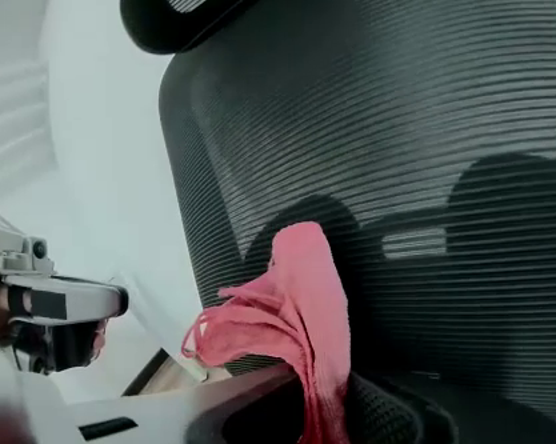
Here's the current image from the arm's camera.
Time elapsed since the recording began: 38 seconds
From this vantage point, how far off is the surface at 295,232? I'd estimate 10.6 cm.
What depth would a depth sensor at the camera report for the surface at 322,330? Estimated at 8.2 cm.
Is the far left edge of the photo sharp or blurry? Rather blurry
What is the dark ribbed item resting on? A white surface
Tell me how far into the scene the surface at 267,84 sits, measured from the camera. It's roughly 14.1 cm from the lens.
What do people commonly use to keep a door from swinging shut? A doorstop
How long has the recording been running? The recording has been running for 38 seconds.
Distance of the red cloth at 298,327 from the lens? The red cloth at 298,327 sits about 8.9 cm away.
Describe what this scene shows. A gripper at the bottom of the view holds a pinkish-red cloth over a dark, ribbed mat-like surface. The surface around it is white, and another mechanical device, white and black, is visible at the left. Dark shadows fall across the ribbed surface.
